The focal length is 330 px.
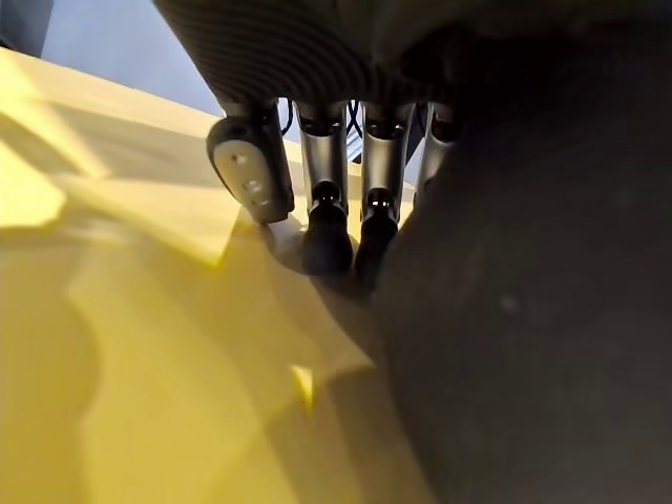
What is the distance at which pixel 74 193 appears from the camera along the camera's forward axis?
0.317ft

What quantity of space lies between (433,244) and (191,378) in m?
0.058

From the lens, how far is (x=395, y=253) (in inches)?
3.25

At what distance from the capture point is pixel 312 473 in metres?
0.065

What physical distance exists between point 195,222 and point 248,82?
5.3 cm

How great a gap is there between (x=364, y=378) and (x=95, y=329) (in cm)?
6.1

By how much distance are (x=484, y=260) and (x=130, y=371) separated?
70mm

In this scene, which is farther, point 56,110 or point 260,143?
point 56,110

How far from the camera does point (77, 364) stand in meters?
0.061

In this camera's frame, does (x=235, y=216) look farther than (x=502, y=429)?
Yes

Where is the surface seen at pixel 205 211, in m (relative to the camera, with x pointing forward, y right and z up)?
(0.120, -0.050, 0.022)

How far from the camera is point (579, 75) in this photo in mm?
51

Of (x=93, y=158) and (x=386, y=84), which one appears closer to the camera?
(x=386, y=84)

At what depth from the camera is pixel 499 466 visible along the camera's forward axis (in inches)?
2.21

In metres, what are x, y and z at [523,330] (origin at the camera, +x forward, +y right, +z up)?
(0.054, 0.029, -0.010)

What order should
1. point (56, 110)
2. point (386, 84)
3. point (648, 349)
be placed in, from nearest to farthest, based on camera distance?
point (648, 349)
point (386, 84)
point (56, 110)

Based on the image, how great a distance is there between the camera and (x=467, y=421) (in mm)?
61

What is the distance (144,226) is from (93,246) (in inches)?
0.70

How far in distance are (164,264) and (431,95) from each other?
0.252 ft

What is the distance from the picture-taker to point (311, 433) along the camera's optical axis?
7.0cm

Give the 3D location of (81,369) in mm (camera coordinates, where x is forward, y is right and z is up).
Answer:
(61, -48, -18)

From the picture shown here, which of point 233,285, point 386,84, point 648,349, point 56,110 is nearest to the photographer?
point 648,349

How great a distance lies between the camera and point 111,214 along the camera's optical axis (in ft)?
0.317
